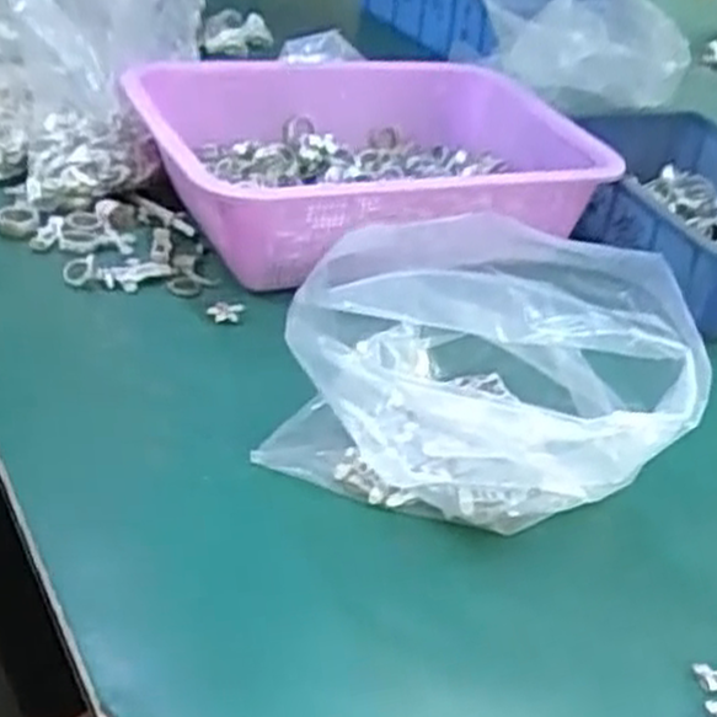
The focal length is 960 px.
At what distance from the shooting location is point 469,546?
455mm

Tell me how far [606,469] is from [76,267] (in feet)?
1.206

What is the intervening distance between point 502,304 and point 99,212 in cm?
31.0

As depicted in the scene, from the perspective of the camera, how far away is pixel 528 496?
429mm

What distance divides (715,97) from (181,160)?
89.7 cm

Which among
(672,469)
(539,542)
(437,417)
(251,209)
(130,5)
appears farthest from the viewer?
(130,5)

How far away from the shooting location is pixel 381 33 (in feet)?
3.911

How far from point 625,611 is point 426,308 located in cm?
18.0

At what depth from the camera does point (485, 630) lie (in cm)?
40.5

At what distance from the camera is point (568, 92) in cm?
82.2

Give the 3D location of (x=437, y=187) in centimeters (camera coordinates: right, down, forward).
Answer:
(5.0, -10.4, 61.2)

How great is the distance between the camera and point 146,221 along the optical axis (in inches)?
26.65

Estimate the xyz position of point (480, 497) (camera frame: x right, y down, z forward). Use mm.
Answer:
(56, 64, 434)

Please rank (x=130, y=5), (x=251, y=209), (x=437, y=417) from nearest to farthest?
1. (x=437, y=417)
2. (x=251, y=209)
3. (x=130, y=5)

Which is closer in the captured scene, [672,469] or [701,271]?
[672,469]

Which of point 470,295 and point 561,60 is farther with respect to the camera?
point 561,60

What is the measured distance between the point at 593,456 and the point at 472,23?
0.801 m

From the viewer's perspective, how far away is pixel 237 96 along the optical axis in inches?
29.69

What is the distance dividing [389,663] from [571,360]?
6.91 inches

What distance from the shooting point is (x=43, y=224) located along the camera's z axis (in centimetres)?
65.6

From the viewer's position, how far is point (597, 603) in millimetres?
420

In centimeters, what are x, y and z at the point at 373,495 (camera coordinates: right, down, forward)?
(0.8, 6.7, 46.8)

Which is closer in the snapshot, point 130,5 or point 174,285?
point 174,285
